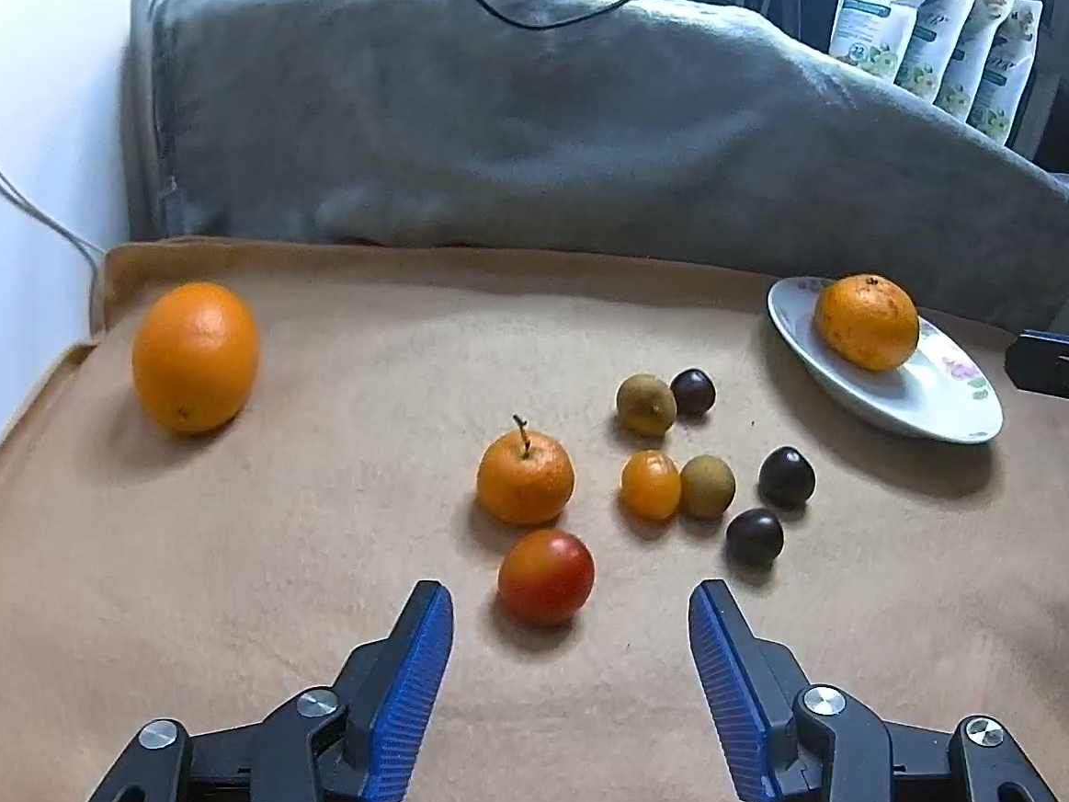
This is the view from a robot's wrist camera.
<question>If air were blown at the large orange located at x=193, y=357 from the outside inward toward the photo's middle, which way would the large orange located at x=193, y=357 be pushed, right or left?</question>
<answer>right</answer>
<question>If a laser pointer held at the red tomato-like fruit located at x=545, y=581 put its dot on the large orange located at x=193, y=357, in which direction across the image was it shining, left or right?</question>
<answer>left</answer>
